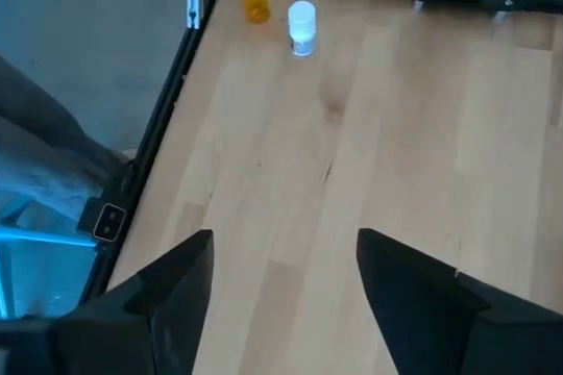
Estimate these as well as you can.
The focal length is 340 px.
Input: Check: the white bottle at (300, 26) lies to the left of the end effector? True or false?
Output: False.
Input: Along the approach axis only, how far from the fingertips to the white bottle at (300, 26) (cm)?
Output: 37.3
